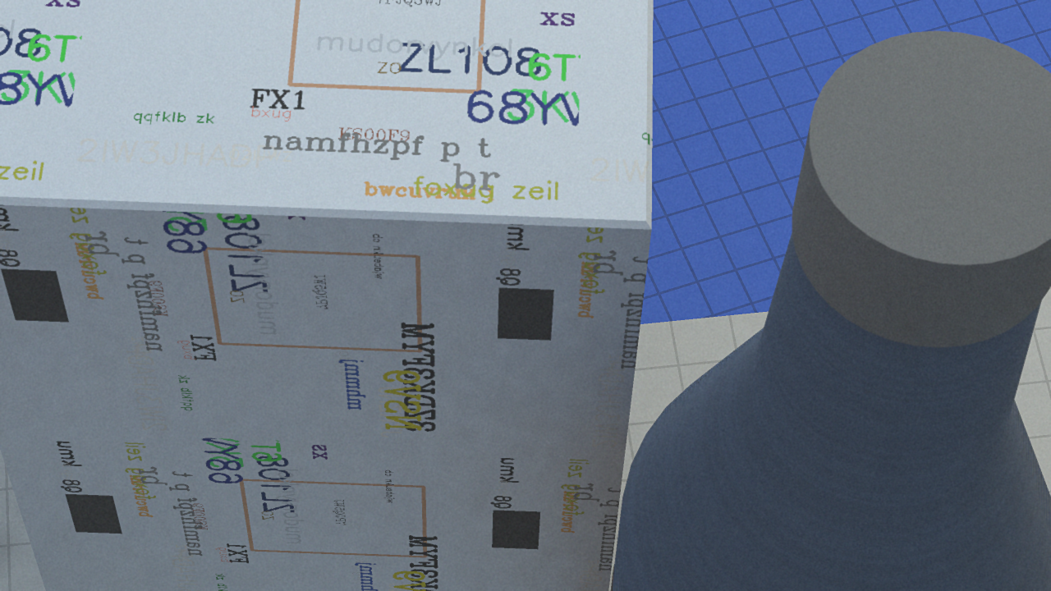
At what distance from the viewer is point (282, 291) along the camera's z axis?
14.09 inches

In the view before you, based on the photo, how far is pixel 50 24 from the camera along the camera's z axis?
0.35 meters

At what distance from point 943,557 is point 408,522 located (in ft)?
0.40

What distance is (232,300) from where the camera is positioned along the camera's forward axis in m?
0.36

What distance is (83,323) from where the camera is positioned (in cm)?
36.7

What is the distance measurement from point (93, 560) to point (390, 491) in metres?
0.06

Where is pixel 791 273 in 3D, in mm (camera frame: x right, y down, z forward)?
(30, -2, 294)

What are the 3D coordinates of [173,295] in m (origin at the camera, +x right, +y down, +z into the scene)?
(-0.049, 0.000, 0.359)

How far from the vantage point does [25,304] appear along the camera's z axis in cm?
36.3

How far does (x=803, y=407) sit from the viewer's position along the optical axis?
0.30 m

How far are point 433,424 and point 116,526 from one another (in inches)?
2.56

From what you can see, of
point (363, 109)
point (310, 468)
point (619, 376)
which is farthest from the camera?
point (310, 468)

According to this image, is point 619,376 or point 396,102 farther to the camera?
point 619,376

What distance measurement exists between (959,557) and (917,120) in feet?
0.23

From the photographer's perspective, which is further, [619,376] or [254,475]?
[254,475]

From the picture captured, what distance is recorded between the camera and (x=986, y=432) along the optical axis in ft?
1.00

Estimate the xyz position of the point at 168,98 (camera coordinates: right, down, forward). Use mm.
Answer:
(-48, -26, 349)

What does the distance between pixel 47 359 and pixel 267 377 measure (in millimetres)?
32

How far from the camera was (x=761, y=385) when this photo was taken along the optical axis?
31.4cm

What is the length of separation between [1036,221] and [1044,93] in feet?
0.05

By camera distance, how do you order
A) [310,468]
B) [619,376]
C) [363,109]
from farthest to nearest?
[310,468], [619,376], [363,109]

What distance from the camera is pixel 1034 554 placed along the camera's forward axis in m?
0.34
